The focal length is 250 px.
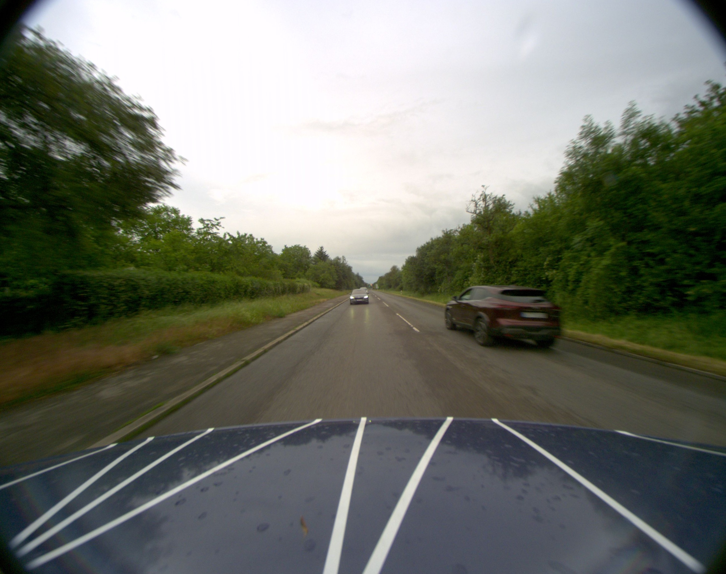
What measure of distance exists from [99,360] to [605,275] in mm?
14880

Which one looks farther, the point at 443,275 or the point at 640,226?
the point at 443,275

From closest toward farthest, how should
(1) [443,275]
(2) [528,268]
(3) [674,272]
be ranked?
(3) [674,272] → (2) [528,268] → (1) [443,275]

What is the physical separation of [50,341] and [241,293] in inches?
406

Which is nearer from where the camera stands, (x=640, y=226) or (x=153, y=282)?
(x=153, y=282)

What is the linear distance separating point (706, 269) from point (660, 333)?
2.34m

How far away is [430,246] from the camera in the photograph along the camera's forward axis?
38.9m

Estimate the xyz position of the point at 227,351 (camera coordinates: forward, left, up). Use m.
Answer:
(6.70, 3.61, -1.62)

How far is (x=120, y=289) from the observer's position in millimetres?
8422

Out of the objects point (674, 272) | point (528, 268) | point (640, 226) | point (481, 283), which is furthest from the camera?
point (481, 283)

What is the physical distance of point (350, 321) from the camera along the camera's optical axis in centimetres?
1283

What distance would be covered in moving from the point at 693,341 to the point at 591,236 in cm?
471

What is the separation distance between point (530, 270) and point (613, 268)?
7.49 meters

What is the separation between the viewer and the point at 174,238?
15.5 metres

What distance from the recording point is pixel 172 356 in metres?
6.02

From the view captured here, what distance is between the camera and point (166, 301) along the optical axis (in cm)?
1028

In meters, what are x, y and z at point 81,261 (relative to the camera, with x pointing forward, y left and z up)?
(7.92, 8.80, 0.88)

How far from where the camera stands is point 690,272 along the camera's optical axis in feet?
26.0

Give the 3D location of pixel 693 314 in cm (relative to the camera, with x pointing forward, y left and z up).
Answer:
(815, -1053, -77)

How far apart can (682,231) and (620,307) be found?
311 centimetres

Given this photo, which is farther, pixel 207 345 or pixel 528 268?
pixel 528 268

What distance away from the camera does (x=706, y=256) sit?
25.3ft

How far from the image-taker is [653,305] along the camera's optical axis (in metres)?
8.97
